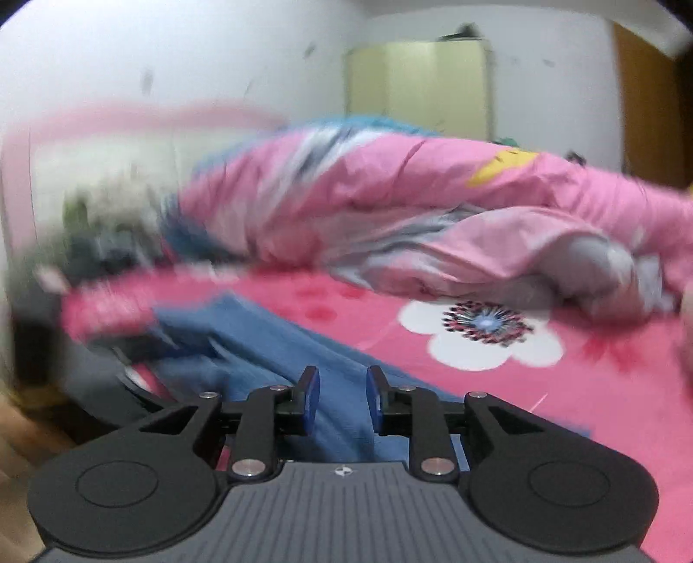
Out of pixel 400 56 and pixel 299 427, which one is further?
pixel 400 56

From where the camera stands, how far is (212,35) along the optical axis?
1142 millimetres

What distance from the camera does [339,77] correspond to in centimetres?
203.8

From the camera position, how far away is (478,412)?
0.079 meters

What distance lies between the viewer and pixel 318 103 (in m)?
1.911

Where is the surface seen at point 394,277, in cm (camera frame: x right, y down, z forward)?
(8.3, -2.8, 52.4)

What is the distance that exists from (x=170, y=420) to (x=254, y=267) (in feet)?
2.058

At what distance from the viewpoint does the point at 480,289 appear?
471mm

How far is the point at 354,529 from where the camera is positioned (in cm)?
3.9

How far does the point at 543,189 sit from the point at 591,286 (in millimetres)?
187

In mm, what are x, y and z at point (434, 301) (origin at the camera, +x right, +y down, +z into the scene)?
(145, 11, 500)

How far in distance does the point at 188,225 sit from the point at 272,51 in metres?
1.563

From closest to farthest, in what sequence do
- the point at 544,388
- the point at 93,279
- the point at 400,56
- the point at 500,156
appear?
1. the point at 544,388
2. the point at 500,156
3. the point at 93,279
4. the point at 400,56

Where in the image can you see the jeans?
(269, 347)

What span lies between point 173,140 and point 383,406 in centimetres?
144.3

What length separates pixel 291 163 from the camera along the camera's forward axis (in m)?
0.548

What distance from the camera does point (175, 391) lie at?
0.781ft

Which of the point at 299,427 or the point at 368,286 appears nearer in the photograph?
the point at 299,427
